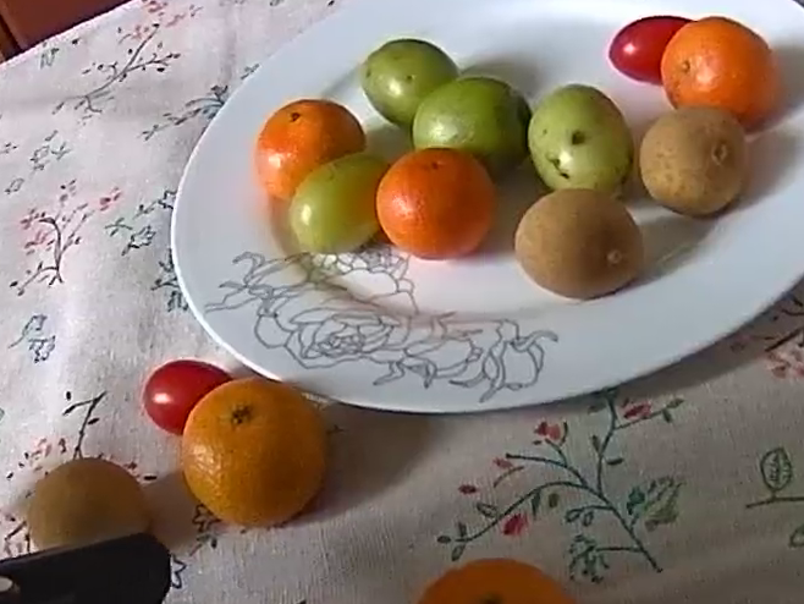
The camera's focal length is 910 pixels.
To push the red cherry tomato @ [175, 385] toward the brown fruit @ [698, 148], should I put my hand on the left or right side of the red cherry tomato @ [175, 385], as seen from the camera? Answer: left
To approach the brown fruit @ [698, 148], should a gripper at the image's centre head right or left in the picture? Answer: right
Which of the brown fruit @ [698, 148] or the red cherry tomato @ [175, 385] has the larger y coordinate if y increases downward in the image? Answer: the red cherry tomato
